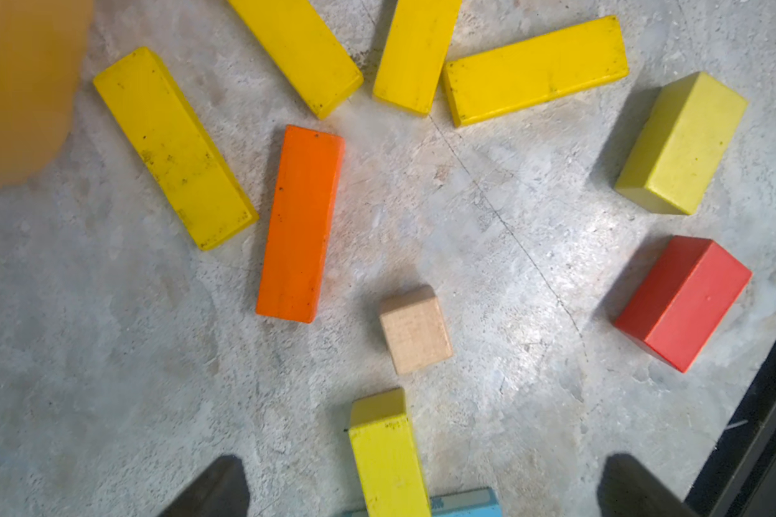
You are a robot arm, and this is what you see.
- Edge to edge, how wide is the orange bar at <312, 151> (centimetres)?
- 2.9 cm
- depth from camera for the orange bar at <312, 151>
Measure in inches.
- 8.0 in
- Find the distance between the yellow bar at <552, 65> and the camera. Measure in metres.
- 0.209 m
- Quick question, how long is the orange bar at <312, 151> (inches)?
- 3.4 in
